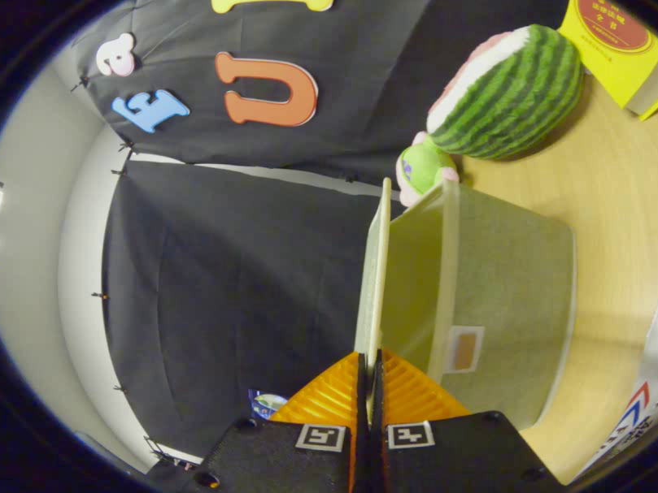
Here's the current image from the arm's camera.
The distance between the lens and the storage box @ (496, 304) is 0.16 m.
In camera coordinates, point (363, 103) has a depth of 0.58 m.
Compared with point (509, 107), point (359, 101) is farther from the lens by 0.37 m.
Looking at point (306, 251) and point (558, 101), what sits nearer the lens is point (558, 101).
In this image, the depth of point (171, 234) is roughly 0.95 m.
